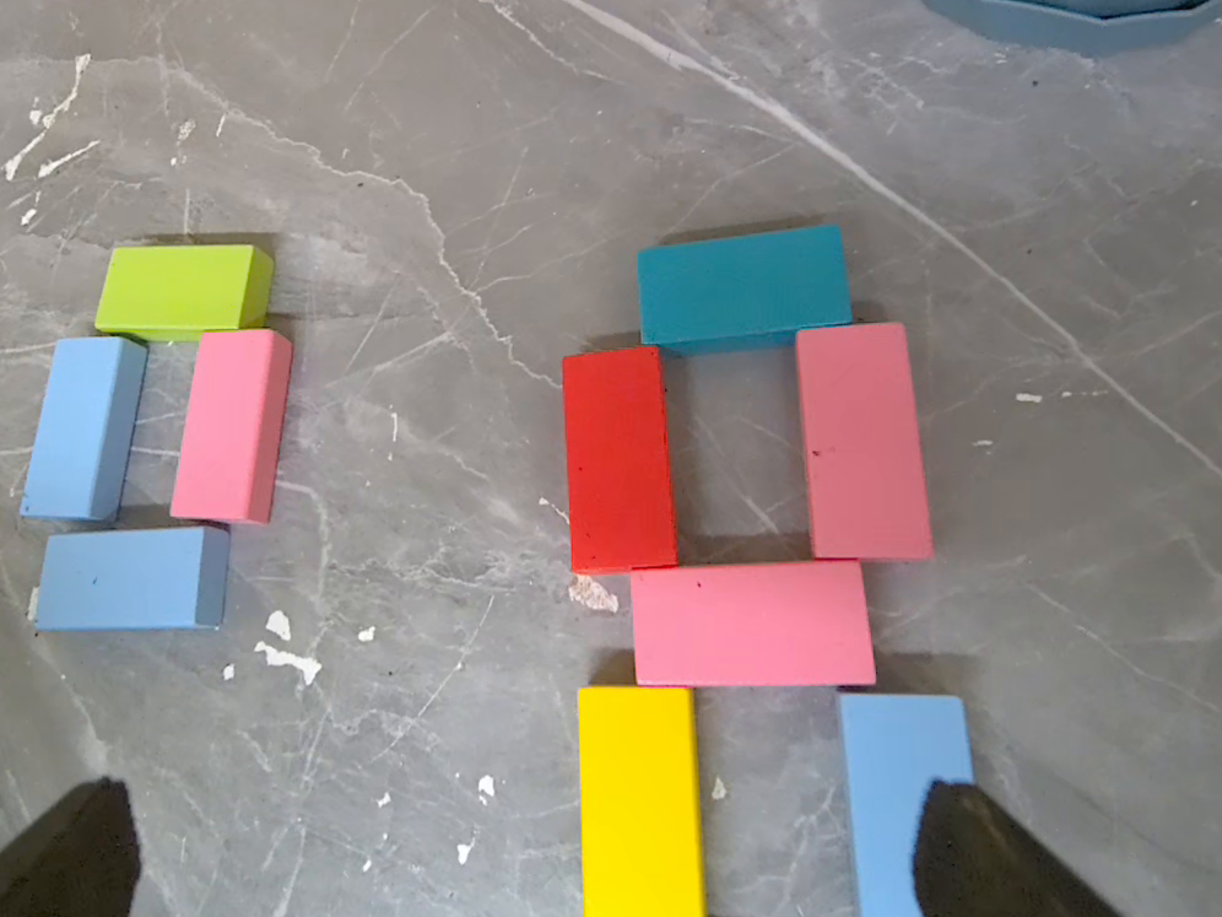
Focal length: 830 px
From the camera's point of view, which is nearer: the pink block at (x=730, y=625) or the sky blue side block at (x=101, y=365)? pink block
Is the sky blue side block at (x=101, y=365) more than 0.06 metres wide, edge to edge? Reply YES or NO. NO
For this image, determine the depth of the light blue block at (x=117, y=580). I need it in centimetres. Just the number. 26.7
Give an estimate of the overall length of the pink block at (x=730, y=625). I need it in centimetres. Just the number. 5.9
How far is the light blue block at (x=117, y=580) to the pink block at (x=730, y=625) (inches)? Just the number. 7.5
